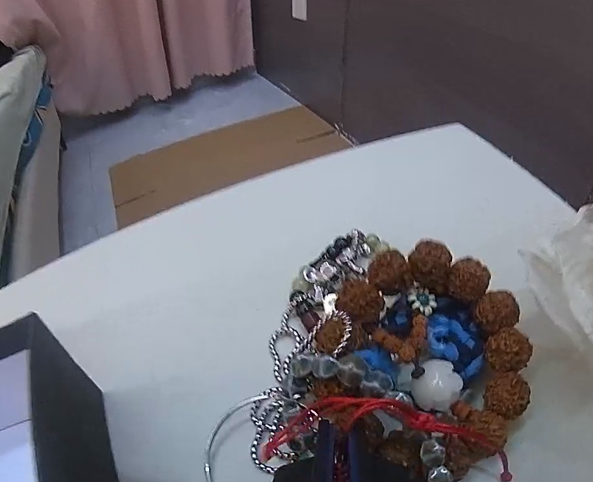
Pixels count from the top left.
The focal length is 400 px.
Question: Estimate depth: the white table near (186, 297). (Unit: cm) A rough figure will do. Tell me briefly.
Answer: From where the picture was taken, the white table near (186, 297) is about 19 centimetres away.

Question: Give me the depth of the surface at (484, 445). (Unit: cm) A rough figure will do. Tell me briefly.
Answer: The estimated depth of the surface at (484, 445) from the camera is 11 centimetres.

Question: need distance the dark wall near (504, 12) to the surface at (36, 469)
(Unit: cm) A rough figure will do. Tell me briefly.
Answer: The distance of the dark wall near (504, 12) from the surface at (36, 469) is about 78 centimetres.

